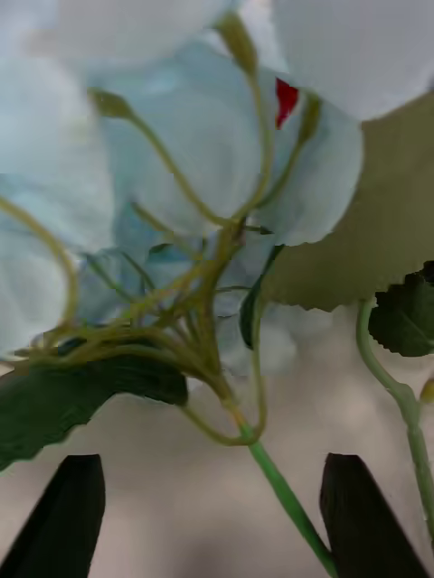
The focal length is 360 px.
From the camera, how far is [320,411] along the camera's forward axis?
0.493ft

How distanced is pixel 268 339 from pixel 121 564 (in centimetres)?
10.6

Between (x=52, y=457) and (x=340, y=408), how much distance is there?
12.2 centimetres

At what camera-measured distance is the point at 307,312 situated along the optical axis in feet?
0.530

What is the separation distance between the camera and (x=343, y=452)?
146mm

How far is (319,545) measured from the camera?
13.4 cm

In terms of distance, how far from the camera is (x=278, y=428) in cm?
14.8

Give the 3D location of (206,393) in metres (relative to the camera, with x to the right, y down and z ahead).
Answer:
(-0.004, 0.045, 0.152)

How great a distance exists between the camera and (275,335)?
15.8cm

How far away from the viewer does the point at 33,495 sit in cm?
14.1

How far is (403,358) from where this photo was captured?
0.156 metres

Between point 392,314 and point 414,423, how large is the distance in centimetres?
4.5

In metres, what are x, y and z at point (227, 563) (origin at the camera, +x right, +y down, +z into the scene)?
(0.005, 0.105, 0.135)

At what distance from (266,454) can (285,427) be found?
13 mm

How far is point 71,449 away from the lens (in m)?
0.146

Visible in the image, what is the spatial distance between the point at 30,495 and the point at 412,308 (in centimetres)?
17.3

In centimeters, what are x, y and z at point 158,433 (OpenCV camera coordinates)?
(-2.4, 6.1, 14.8)

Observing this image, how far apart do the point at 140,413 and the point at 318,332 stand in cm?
8.5
